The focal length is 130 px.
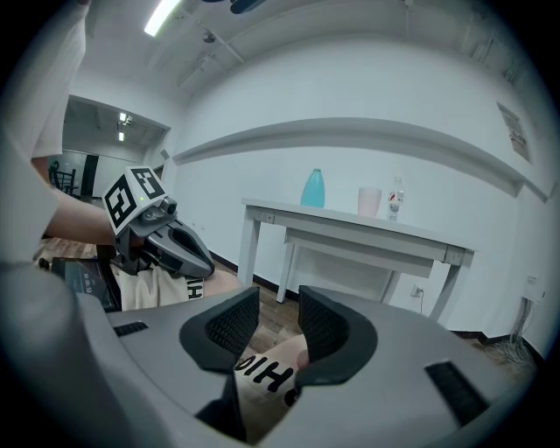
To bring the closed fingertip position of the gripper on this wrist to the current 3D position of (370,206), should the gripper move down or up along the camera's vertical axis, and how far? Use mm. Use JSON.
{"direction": "up", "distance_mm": 103}

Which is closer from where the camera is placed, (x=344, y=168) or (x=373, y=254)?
(x=373, y=254)

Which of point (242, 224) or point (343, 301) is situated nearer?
point (343, 301)

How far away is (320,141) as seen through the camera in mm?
975

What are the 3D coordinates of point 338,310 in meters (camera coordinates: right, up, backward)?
(0.037, -0.053, -0.067)

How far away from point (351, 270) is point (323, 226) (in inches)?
28.29

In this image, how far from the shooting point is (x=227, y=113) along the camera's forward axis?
1361mm

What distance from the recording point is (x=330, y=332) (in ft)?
0.219

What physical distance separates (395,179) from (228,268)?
5.481 ft

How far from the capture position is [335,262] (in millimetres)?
927

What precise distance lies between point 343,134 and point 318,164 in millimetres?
333

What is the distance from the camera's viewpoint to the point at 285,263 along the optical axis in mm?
1003

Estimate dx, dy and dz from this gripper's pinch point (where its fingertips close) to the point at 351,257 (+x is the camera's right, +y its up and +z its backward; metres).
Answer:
(0.250, -0.062, -0.290)

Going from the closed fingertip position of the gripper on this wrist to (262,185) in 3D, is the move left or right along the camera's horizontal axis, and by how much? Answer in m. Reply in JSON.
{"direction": "left", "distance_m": 0.135}

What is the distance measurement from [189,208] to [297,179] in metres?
1.869

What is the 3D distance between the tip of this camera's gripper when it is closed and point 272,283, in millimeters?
1204

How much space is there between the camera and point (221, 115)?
4.674ft

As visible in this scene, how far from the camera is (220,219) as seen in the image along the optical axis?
5.125ft

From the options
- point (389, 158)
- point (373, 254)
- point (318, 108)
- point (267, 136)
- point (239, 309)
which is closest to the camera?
point (239, 309)

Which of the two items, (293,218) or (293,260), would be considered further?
(293,260)

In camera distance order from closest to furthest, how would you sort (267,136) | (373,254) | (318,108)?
1. (373,254)
2. (318,108)
3. (267,136)

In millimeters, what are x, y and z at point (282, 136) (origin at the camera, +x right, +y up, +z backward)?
(44, 832, -1149)

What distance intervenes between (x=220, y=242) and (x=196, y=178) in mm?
1190

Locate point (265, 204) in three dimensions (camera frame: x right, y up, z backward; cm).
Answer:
(-4.1, 6.3, -44.2)

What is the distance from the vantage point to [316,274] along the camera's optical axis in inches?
39.37

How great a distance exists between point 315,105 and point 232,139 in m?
1.017

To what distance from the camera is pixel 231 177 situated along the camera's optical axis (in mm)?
1472
